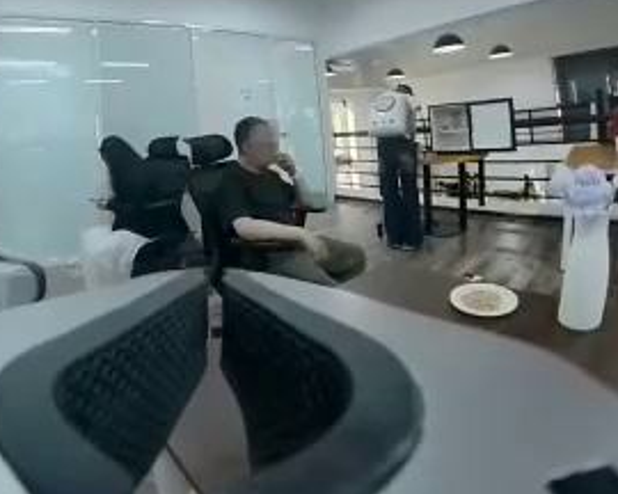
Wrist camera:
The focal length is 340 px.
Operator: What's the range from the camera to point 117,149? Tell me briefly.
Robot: Depth: 2.10 m.
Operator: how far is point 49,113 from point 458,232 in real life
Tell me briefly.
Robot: Just about 4.14 m.
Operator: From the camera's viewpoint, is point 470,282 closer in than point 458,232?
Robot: Yes.
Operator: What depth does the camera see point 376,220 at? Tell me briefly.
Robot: Close to 4.26 m.
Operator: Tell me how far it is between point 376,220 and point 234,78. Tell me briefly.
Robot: Around 2.38 m.
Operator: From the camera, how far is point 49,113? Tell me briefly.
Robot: Looks like 2.38 m.
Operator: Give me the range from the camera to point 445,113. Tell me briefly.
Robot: It's roughly 3.22 m from the lens.
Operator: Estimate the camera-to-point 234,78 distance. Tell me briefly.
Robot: That's 3.64 m.
